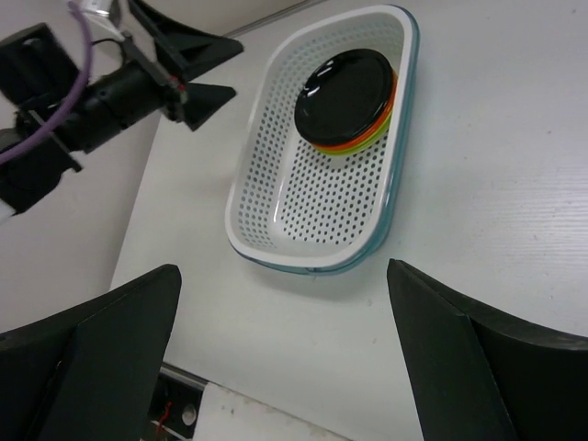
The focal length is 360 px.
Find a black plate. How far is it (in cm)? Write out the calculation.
Position in the image: (344, 96)
Opposite edges: (304, 137), (384, 57)
Size in the image = sqrt((384 - 304)^2 + (137 - 57)^2) = 113 px
Actual size ≈ 15.2 cm
Depth = focal length * actual size / size in the image = 360 * 15.2 / 113 = 48.4 cm
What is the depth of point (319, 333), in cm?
47.9
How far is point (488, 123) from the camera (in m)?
0.431
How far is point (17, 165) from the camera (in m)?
0.332
